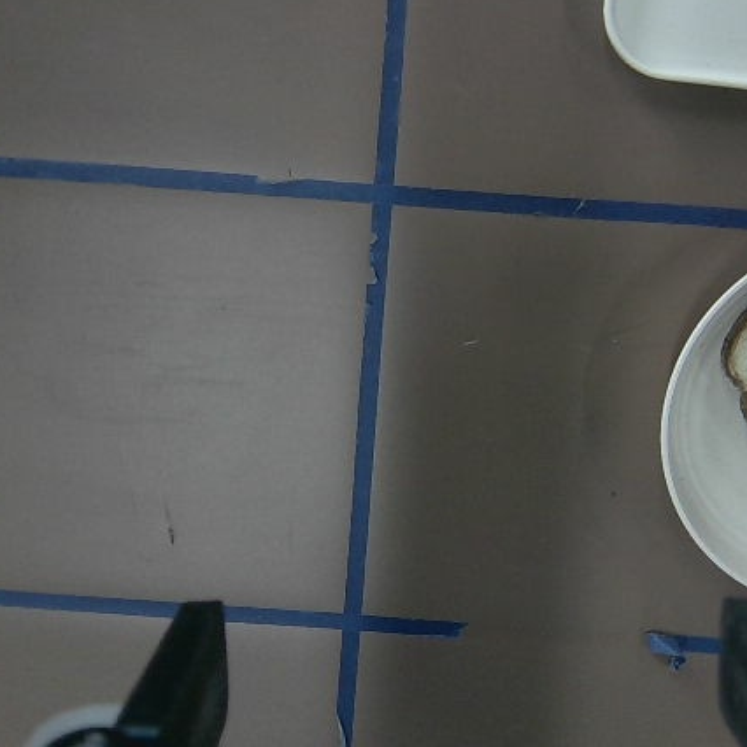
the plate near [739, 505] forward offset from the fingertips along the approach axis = 0.271 m.
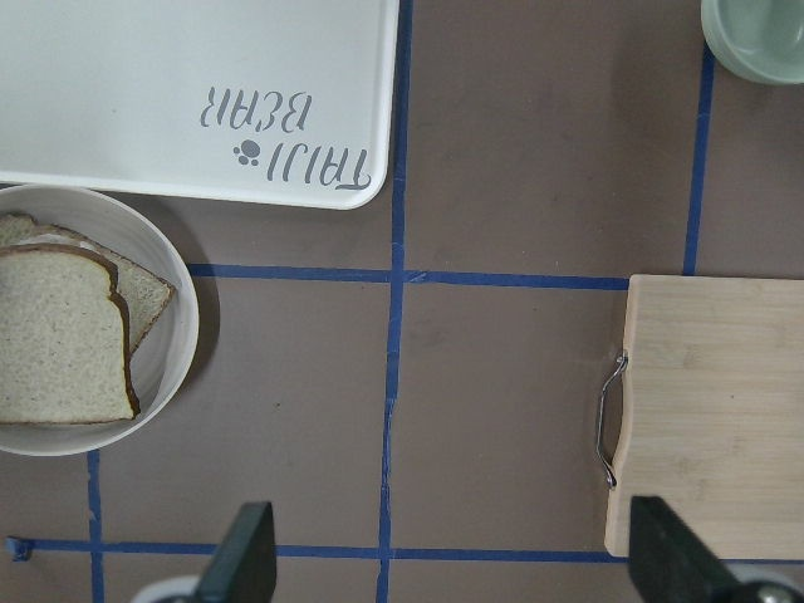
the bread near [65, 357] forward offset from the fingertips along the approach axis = 0.289 m.
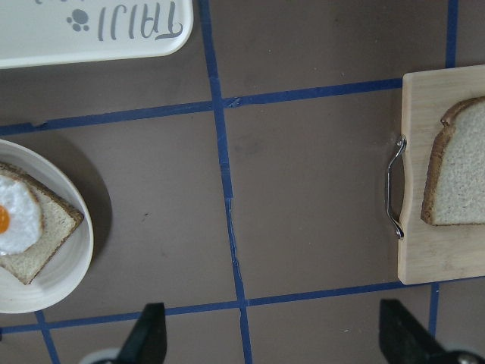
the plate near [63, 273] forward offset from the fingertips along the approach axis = 0.233 m.
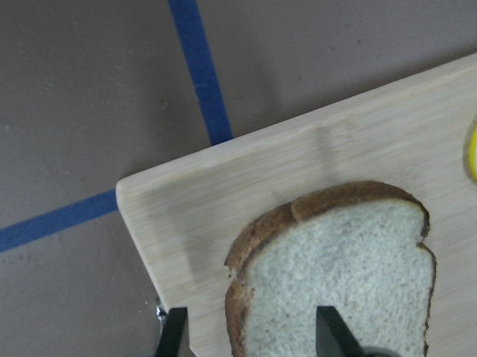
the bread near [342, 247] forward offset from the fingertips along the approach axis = 0.013 m.
